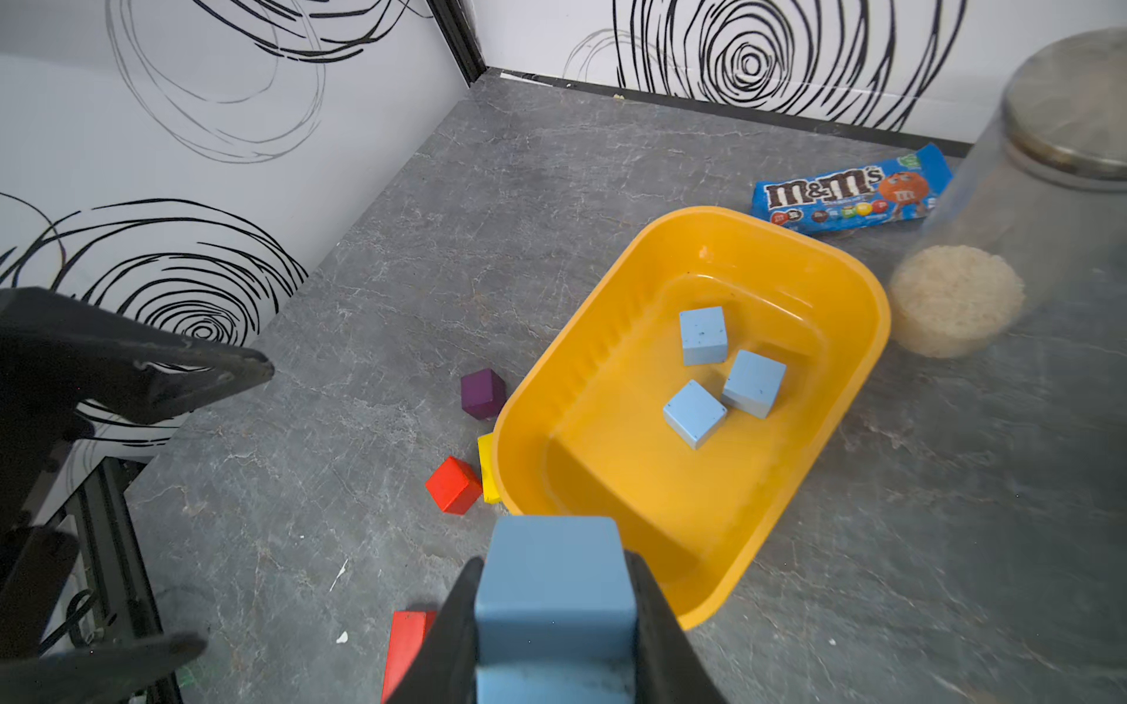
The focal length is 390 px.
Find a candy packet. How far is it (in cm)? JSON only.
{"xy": [886, 192], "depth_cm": 30.1}
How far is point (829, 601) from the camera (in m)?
0.23
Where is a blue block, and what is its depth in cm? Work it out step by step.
Position in the image: (694, 412)
Endpoints: (677, 431), (711, 396)
Size in the image = √((711 − 677)² + (431 − 396)²) = 49 px
Real size ≈ 3.2 cm
Depth = focal length × real size / size in the image = 390 × 3.2 / 49 = 25.5 cm
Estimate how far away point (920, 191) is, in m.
0.29
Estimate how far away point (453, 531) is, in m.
0.32
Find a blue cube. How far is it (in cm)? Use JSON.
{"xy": [753, 382], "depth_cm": 25.8}
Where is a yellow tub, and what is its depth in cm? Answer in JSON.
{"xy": [589, 453], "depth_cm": 30.5}
